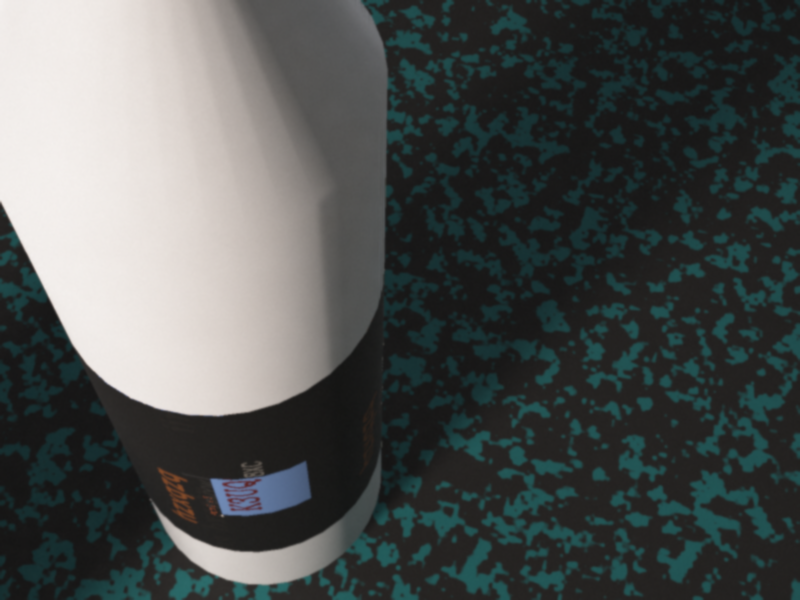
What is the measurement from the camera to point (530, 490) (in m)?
0.442

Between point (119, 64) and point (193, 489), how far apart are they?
0.558 feet

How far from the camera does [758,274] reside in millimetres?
492

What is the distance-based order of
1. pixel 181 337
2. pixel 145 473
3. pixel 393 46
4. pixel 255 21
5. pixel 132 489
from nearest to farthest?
1. pixel 255 21
2. pixel 181 337
3. pixel 145 473
4. pixel 132 489
5. pixel 393 46

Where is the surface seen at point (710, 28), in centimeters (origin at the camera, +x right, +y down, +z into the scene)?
(15.3, -13.4, 56.1)

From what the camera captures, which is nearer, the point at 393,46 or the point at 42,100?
the point at 42,100

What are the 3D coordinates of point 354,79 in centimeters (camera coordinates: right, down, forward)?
(-0.9, -4.4, 22.8)

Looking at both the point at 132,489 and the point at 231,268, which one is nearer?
the point at 231,268

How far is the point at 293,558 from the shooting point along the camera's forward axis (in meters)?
0.400

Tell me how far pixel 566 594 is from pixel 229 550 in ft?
0.416

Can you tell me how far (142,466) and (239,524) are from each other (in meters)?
0.037

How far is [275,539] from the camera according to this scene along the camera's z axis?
37.7 cm

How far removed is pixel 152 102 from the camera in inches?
7.97

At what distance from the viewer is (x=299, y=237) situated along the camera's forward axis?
231 millimetres

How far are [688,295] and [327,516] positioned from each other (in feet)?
0.643

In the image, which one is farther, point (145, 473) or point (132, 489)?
point (132, 489)

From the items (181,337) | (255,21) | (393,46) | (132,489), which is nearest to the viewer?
(255,21)

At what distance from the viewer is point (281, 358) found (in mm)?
269

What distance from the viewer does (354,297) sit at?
0.901ft

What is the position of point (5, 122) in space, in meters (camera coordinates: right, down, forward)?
(-0.075, -0.034, 0.218)

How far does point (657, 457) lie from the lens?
44.9cm

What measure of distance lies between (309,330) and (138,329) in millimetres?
40

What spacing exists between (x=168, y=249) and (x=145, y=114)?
0.028m
